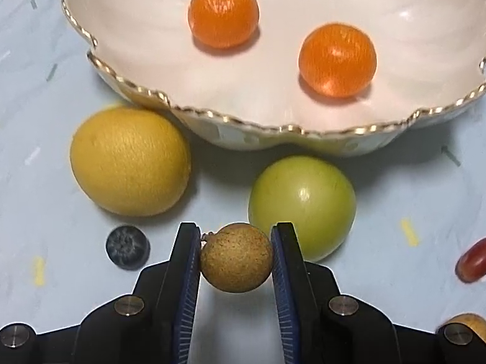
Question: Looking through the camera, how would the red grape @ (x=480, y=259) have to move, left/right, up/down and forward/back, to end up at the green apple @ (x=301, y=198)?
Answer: 95 mm to the left, 36 mm up, 4 mm back

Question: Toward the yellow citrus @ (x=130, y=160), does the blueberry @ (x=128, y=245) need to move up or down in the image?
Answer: Up

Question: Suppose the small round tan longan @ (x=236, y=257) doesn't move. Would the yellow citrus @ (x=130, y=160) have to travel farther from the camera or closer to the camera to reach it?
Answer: Closer

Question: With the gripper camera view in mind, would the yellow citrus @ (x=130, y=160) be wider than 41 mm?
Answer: Yes

